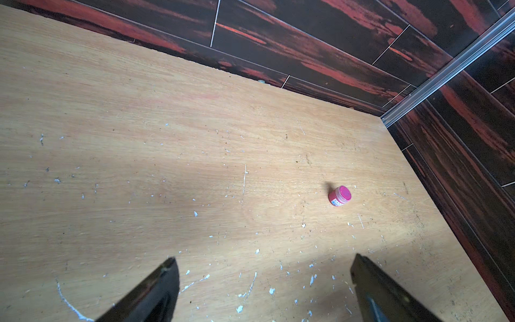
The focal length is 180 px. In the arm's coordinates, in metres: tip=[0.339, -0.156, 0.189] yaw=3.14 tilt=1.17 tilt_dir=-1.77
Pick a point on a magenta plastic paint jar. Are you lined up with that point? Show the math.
Magenta plastic paint jar: pixel (340, 196)
Where the gripper would land, going straight down: (203, 291)
Offset right in the image ≈ 0.234 m
Offset up in the image ≈ 0.153 m
Image right, in the arm's axes = (cos(yaw), sin(yaw)) = (cos(3.14), sin(3.14)) = (-1.000, 0.002)
Image up, in the arm's axes = (-sin(yaw), cos(yaw)) = (-0.002, -1.000)
Move = offset right × image right + offset up × image up = 0.234 × (-1.000, 0.002) + 0.153 × (-0.002, -1.000) = (-0.234, -0.153) m
Target = tip + move = (0.339, -0.156) + (-0.234, -0.153) = (0.105, -0.309) m
Length of the move = √((-0.234)² + (-0.153)²) = 0.280 m
Lined up (within 0.02 m)? 0.280 ≥ 0.02, so no
